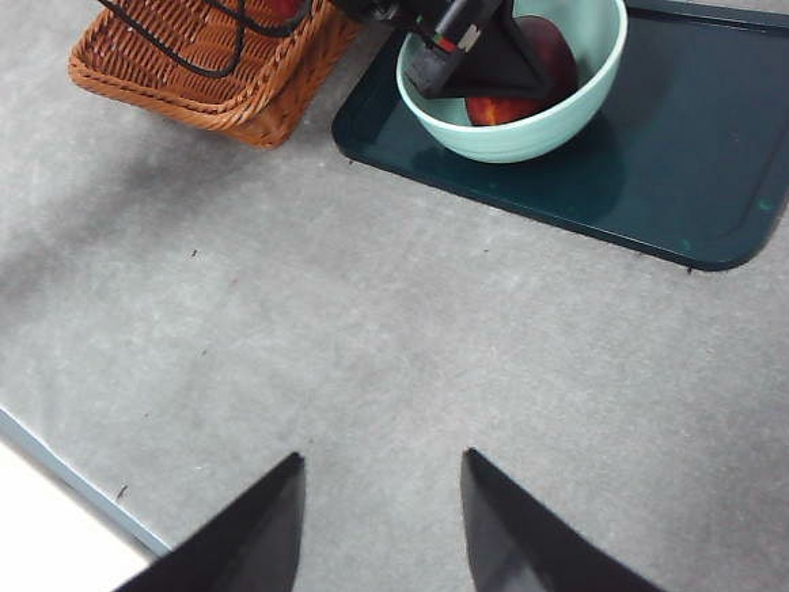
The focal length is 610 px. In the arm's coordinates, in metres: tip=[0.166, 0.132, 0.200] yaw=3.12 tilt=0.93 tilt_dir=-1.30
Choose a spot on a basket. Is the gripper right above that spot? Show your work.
Basket: pixel (255, 105)
Where the gripper would land: (522, 577)
Error right in the picture ≈ -0.120 m
Error up in the picture ≈ 0.255 m
Picture right, in the arm's axes = (cos(yaw), sin(yaw)) = (cos(3.12), sin(3.12)) = (-1.000, 0.022)
Picture up, in the arm's axes = (-sin(yaw), cos(yaw)) = (-0.022, -1.000)
Move = error right × picture right + error up × picture up = -0.120 × (-1.000, 0.022) + 0.255 × (-0.022, -1.000) = (0.114, -0.258) m
New position = tip + move = (0.166, 0.132) + (0.114, -0.258) = (0.280, -0.126) m
Distance to move = √(0.114² + (-0.258)²) = 0.282 m
Lined up (within 0.02 m)? 0.282 ≥ 0.02, so no
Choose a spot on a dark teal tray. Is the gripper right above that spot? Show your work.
Dark teal tray: pixel (682, 173)
Where the gripper would land: (522, 577)
Error right in the picture ≈ 0.104 m
Error up in the picture ≈ 0.194 m
Picture right, in the arm's axes = (cos(yaw), sin(yaw)) = (cos(3.12), sin(3.12)) = (-1.000, 0.022)
Picture up, in the arm's axes = (-sin(yaw), cos(yaw)) = (-0.022, -1.000)
Move = error right × picture right + error up × picture up = 0.104 × (-1.000, 0.022) + 0.194 × (-0.022, -1.000) = (-0.108, -0.192) m
New position = tip + move = (0.166, 0.132) + (-0.108, -0.192) = (0.058, -0.060) m
Distance to move = √((-0.108)² + (-0.192)²) = 0.220 m
Lined up (within 0.02 m)? 0.220 ≥ 0.02, so no
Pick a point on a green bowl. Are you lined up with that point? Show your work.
Green bowl: pixel (594, 26)
Where the gripper would land: (522, 577)
Error right in the picture ≈ 0.073 m
Error up in the picture ≈ 0.268 m
Picture right, in the arm's axes = (cos(yaw), sin(yaw)) = (cos(3.12), sin(3.12)) = (-1.000, 0.022)
Picture up, in the arm's axes = (-sin(yaw), cos(yaw)) = (-0.022, -1.000)
Move = error right × picture right + error up × picture up = 0.073 × (-1.000, 0.022) + 0.268 × (-0.022, -1.000) = (-0.079, -0.266) m
New position = tip + move = (0.166, 0.132) + (-0.079, -0.266) = (0.087, -0.134) m
Distance to move = √((-0.079)² + (-0.266)²) = 0.277 m
Lined up (within 0.02 m)? 0.277 ≥ 0.02, so no
